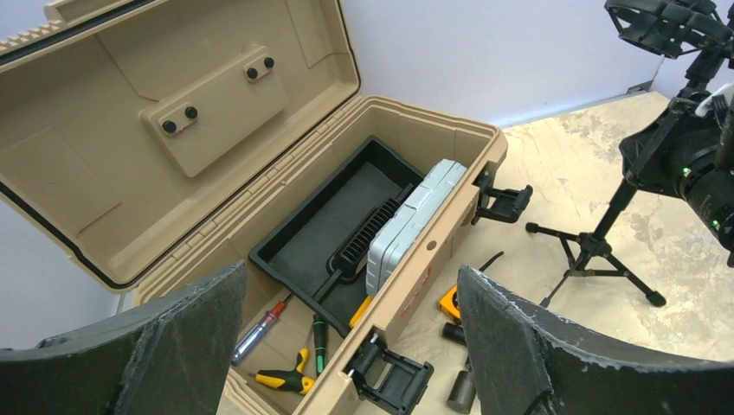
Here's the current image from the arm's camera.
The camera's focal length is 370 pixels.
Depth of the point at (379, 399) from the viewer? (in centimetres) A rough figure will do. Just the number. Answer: 33
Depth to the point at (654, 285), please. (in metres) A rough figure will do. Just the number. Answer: 0.51
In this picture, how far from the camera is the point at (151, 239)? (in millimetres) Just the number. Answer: 418
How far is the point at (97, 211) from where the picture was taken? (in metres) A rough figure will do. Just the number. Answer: 0.37
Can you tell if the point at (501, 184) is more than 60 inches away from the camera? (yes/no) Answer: no
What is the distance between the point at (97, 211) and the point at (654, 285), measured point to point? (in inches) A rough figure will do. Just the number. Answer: 27
